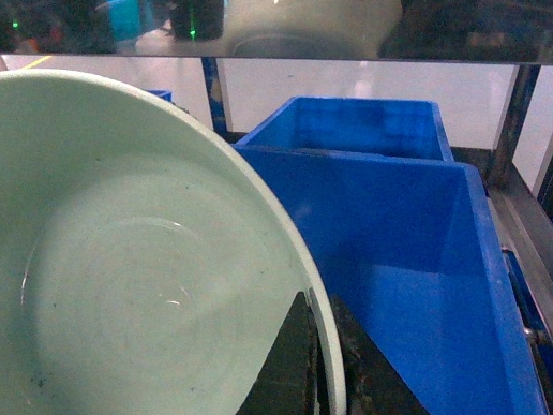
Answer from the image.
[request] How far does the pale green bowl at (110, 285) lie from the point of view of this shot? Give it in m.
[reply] 0.122
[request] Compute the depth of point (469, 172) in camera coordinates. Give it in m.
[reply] 0.522
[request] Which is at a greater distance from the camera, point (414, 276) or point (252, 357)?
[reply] point (414, 276)
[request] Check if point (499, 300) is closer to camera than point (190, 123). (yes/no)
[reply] No.
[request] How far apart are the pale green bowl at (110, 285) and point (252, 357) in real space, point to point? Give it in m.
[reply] 0.046
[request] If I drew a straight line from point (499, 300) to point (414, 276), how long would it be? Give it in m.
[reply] 0.294
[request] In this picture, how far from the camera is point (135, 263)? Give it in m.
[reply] 0.119
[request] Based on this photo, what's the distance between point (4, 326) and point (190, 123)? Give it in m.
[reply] 0.094
